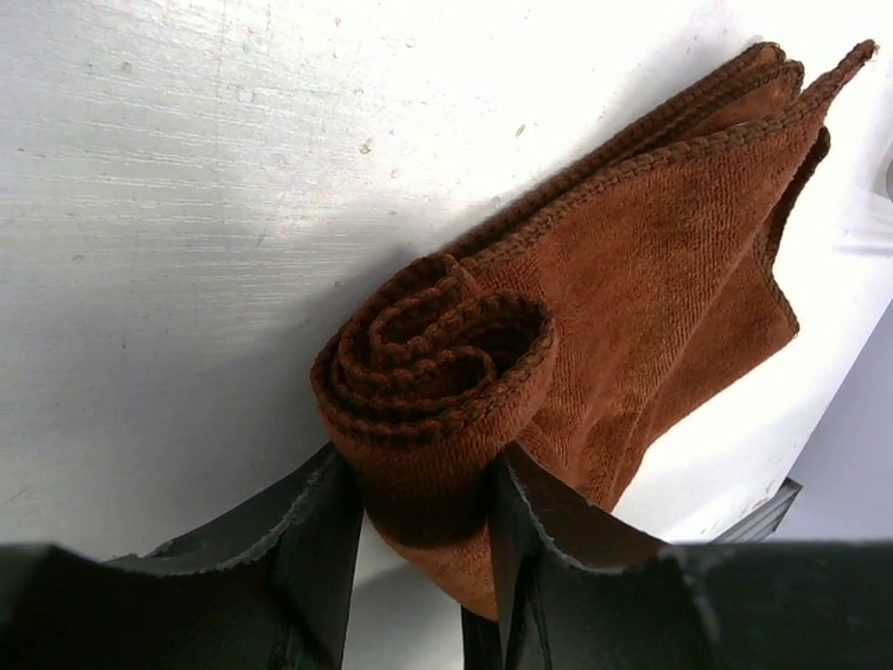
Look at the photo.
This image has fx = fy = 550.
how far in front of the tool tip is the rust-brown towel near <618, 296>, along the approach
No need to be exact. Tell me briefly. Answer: The gripper's remaining advance to be level with the rust-brown towel near <618, 296> is 43 millimetres.
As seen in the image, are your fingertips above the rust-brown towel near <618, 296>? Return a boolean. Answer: False.
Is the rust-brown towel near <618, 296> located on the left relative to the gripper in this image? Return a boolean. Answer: False
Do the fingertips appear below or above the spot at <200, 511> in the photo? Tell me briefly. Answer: The fingertips appear above the spot at <200, 511> in the photo.
